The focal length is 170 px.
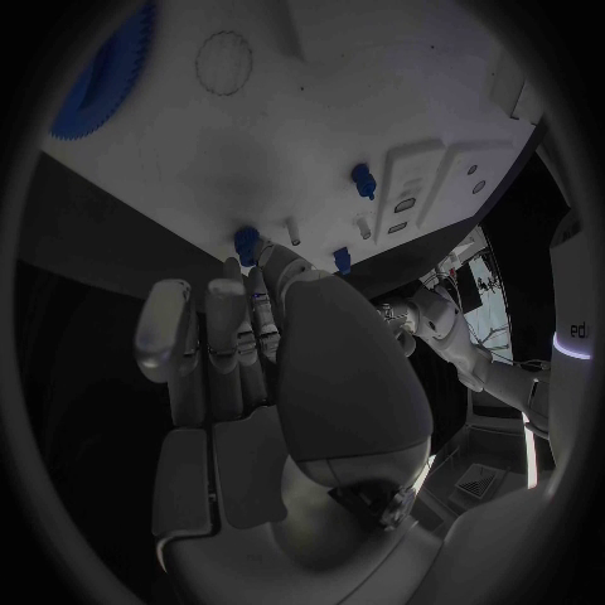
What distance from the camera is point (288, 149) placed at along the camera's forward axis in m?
0.08

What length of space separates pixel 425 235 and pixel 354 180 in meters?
0.20

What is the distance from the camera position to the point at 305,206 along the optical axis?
124 millimetres

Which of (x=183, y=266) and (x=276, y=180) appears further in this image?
(x=183, y=266)

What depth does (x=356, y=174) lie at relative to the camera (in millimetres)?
102

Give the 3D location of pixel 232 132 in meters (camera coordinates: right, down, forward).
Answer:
(-0.032, -0.066, 0.063)

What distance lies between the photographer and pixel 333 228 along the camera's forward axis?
0.521ft

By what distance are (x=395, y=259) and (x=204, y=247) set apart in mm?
303

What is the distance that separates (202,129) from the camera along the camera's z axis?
5.6cm

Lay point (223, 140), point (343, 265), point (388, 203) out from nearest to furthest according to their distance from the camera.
1. point (223, 140)
2. point (388, 203)
3. point (343, 265)

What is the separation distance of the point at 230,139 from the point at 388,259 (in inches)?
11.24

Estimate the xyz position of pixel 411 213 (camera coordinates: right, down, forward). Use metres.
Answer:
(0.123, -0.076, 0.150)

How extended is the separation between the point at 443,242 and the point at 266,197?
1.233 feet

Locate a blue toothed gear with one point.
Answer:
[107, 74]

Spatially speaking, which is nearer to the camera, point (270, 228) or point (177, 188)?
point (177, 188)

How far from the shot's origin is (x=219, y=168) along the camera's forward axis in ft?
0.25

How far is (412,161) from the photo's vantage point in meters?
0.09

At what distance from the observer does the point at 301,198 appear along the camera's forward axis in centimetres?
11.6
